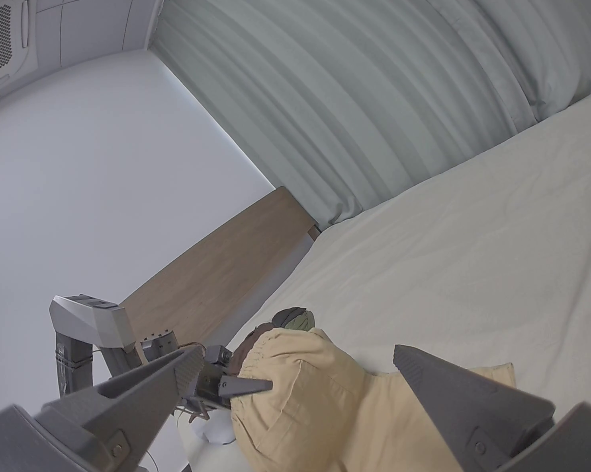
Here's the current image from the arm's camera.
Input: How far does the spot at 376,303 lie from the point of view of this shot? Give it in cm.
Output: about 49.2 cm
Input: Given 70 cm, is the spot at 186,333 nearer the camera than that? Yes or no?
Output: no
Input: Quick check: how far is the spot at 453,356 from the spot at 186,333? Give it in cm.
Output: about 101.3 cm
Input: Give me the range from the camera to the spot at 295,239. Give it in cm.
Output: about 142.7 cm
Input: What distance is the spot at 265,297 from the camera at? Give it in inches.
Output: about 45.3 in
